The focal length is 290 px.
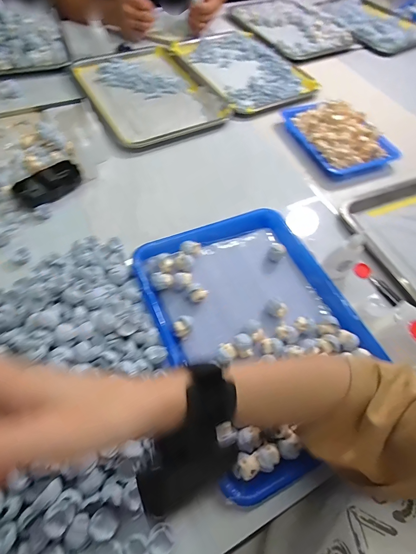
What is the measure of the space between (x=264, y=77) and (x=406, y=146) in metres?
0.433

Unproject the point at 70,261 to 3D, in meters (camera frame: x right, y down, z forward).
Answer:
(-0.198, -0.022, 0.420)

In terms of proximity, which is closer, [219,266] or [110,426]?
[110,426]

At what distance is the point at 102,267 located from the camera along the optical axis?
16.33 inches

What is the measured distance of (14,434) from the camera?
0.134m

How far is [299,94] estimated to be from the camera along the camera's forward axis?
2.364 ft

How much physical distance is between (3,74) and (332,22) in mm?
901

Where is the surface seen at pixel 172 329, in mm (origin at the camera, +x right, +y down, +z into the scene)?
(-45, 66, 371)

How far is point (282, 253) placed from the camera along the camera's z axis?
44.6 cm

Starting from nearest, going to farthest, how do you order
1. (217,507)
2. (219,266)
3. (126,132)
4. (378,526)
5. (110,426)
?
(110,426) < (378,526) < (217,507) < (219,266) < (126,132)

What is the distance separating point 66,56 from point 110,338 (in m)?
0.733

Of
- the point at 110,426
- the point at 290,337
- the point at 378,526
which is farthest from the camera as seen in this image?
the point at 290,337

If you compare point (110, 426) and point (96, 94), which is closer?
point (110, 426)

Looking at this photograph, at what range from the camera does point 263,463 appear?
0.971ft

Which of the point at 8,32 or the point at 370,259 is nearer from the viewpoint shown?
the point at 370,259

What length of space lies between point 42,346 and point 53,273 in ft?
0.412

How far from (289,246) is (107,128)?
435 millimetres

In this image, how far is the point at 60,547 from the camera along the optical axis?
259mm

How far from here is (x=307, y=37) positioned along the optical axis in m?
0.841

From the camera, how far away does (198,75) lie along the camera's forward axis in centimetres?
70.4

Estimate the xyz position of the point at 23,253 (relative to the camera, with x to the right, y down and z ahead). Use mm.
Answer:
(-268, -35, 425)

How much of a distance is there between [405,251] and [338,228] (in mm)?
113

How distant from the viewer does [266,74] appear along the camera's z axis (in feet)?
2.430
